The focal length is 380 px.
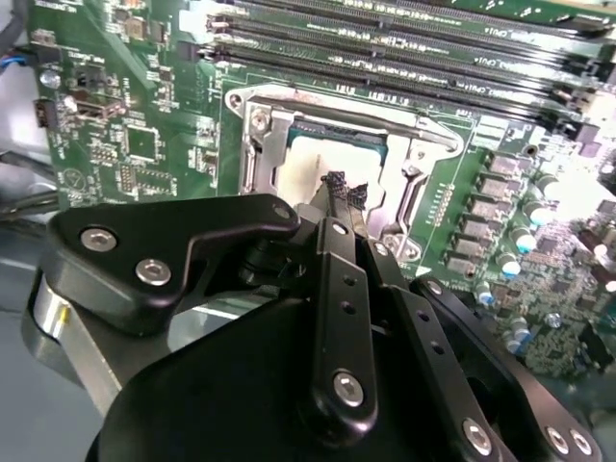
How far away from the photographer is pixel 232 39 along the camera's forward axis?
0.15m

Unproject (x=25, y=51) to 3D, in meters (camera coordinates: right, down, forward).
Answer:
(-0.116, -0.074, 0.156)

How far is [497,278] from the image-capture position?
19.0 cm

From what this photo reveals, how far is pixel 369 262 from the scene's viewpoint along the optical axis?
118 millimetres

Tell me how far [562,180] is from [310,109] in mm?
111

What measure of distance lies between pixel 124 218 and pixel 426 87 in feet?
0.40

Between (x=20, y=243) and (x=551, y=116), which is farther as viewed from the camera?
(x=20, y=243)

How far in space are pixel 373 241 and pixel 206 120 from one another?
9.5 centimetres

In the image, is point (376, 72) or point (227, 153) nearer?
point (376, 72)

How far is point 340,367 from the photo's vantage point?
0.214 ft

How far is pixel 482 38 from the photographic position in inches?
5.40

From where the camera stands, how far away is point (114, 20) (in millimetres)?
157

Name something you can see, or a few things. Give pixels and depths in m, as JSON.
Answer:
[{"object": "cpu", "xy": [312, 160], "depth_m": 0.165}, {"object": "thin locking lever", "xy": [375, 122], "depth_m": 0.158}]

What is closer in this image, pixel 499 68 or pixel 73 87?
pixel 499 68

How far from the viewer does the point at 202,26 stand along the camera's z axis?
0.456ft

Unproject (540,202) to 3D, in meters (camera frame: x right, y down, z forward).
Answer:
(0.101, -0.011, 0.164)

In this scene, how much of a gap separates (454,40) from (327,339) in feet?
0.41

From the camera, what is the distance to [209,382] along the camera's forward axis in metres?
0.06
